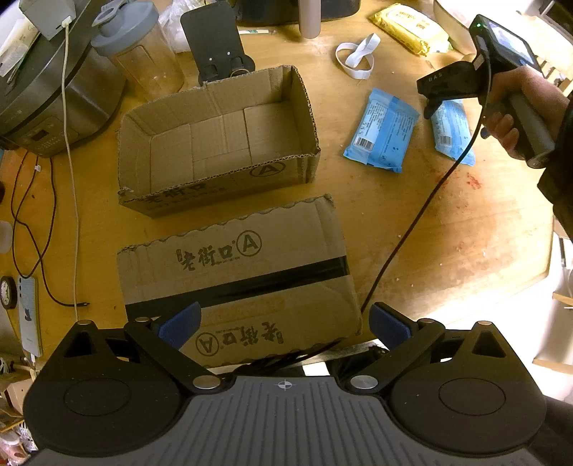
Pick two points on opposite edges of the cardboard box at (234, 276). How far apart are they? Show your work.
True size ~ 12.7 cm
Endpoints: (221, 223), (256, 358)
Size in the image = sqrt((256 - 221)**2 + (358 - 223)**2) = 139 px
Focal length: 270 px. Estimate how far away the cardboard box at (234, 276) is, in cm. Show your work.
Distance = focal length * true size / size in the image = 270 * 12.7 / 139 = 24.7 cm
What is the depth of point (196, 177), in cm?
33.0
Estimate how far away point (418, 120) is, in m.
0.331
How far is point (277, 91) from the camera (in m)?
0.313
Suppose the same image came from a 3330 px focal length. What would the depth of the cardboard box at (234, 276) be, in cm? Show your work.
Distance = focal length * true size / size in the image = 3330 * 12.7 / 139 = 304.3 cm
